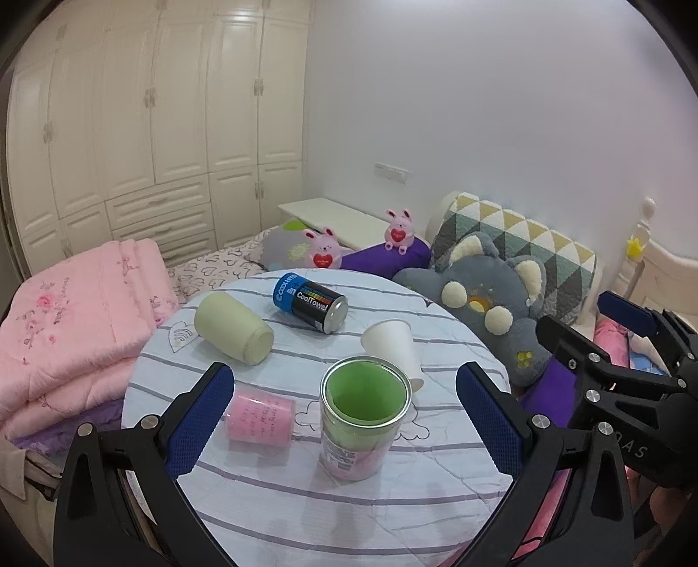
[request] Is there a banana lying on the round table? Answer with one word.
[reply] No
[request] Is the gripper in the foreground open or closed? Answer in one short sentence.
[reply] The gripper is open.
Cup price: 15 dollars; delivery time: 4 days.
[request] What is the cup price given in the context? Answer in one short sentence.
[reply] The cup price is 15 dollars.
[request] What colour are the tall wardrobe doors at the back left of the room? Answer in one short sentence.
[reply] The wardrobe doors are cream white.
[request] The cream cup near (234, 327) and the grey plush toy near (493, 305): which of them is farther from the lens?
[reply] The grey plush toy is further.
